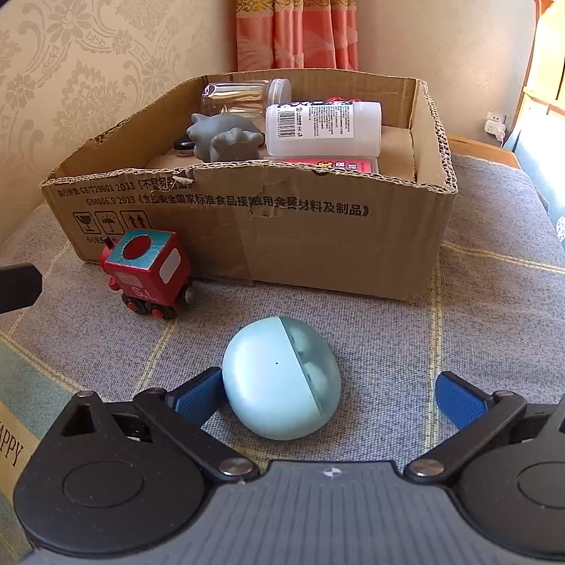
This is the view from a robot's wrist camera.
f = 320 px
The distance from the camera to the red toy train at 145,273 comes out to 13.4cm.
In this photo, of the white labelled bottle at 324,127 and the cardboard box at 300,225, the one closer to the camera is the cardboard box.
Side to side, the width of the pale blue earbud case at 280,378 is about 5.1cm.
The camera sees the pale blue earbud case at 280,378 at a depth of 12.9cm.
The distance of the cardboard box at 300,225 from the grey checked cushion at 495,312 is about 12.5cm.
